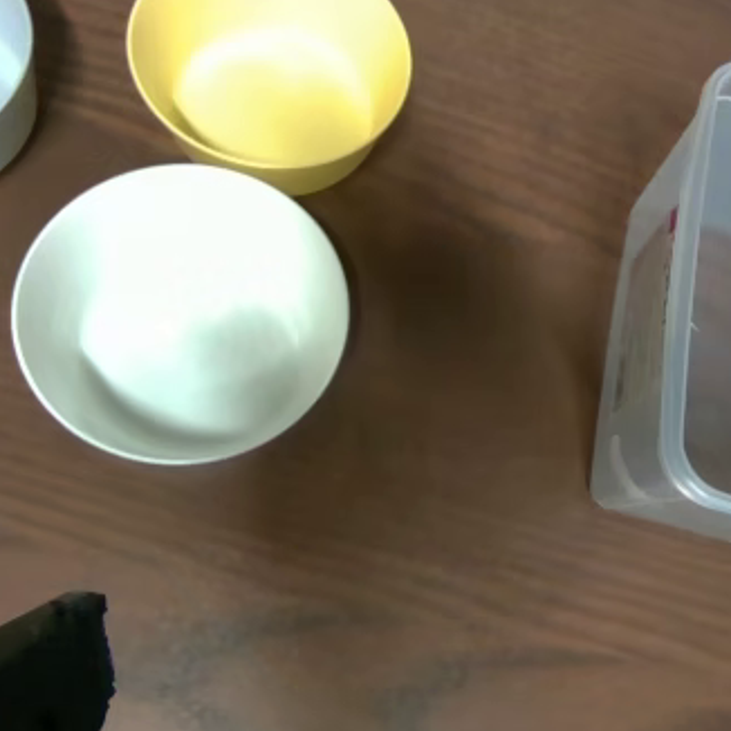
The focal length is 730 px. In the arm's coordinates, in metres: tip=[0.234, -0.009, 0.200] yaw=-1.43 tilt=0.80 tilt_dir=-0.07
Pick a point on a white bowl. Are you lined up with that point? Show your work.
White bowl: pixel (180, 292)
Going straight down, the gripper lands at: (326, 622)
Gap right in the picture ~ -0.072 m
Gap up in the picture ~ 0.134 m
Picture right, in the arm's axes = (cos(yaw), sin(yaw)) = (cos(-1.43), sin(-1.43)) = (0.140, -0.990)
Picture up, in the arm's axes = (-sin(yaw), cos(yaw)) = (0.990, 0.140)
Move = gap right * picture right + gap up * picture up = -0.072 * (0.140, -0.990) + 0.134 * (0.990, 0.140) = (0.123, 0.090) m
New position = tip + move = (0.234, -0.009) + (0.123, 0.090) = (0.357, 0.081) m
Length of the move = sqrt(0.123**2 + 0.090**2) = 0.152 m
Lined up (within 0.02 m)? 0.152 >= 0.02, so no
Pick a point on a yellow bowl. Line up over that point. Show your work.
Yellow bowl: pixel (270, 52)
Going straight down, the gripper lands at: (326, 622)
Gap right in the picture ~ -0.046 m
Gap up in the picture ~ 0.268 m
Picture right, in the arm's axes = (cos(yaw), sin(yaw)) = (cos(-1.43), sin(-1.43)) = (0.140, -0.990)
Picture up, in the arm's axes = (-sin(yaw), cos(yaw)) = (0.990, 0.140)
Move = gap right * picture right + gap up * picture up = -0.046 * (0.140, -0.990) + 0.268 * (0.990, 0.140) = (0.259, 0.083) m
New position = tip + move = (0.234, -0.009) + (0.259, 0.083) = (0.493, 0.074) m
Length of the move = sqrt(0.259**2 + 0.083**2) = 0.272 m
Lined up to begin with (within 0.02 m)? 0.272 >= 0.02, so no
